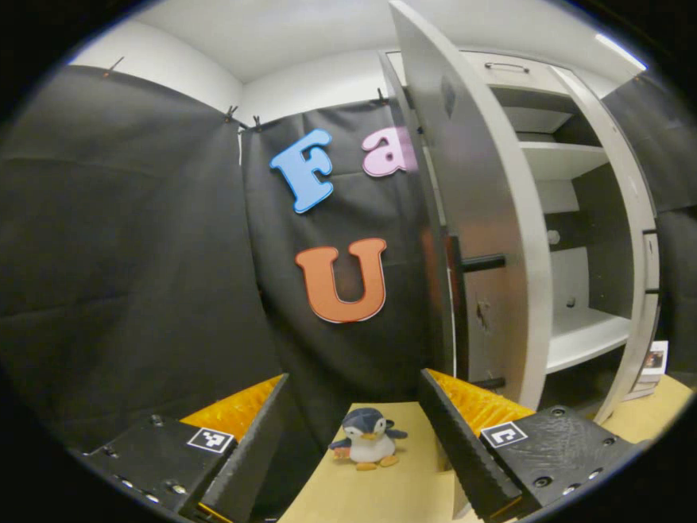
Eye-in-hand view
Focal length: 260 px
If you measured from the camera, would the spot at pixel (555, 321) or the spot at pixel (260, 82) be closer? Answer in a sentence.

The spot at pixel (555, 321) is the nearer one.

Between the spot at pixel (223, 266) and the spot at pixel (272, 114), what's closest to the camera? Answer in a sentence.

The spot at pixel (223, 266) sits closer.

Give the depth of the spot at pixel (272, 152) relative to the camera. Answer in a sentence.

The camera is 90.2cm from the spot at pixel (272, 152).

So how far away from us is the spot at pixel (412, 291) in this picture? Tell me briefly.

Somewhere near 84.4cm.

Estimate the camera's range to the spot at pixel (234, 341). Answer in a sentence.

The depth is 72.5cm.

